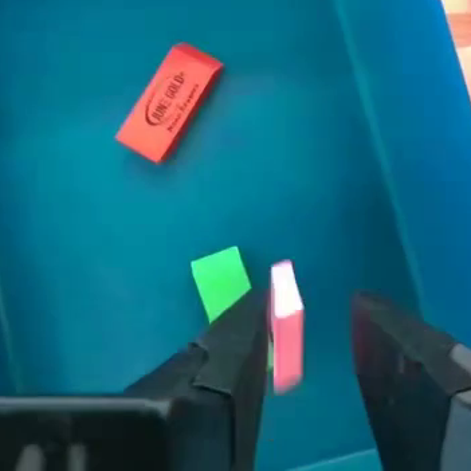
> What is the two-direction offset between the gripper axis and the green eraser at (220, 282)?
3.2 centimeters to the left / 2.1 centimeters down.
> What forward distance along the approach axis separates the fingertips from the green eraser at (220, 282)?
5.8 centimeters.
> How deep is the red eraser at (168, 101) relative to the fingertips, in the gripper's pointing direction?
8.3 centimeters.
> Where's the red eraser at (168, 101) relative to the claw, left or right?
Left.
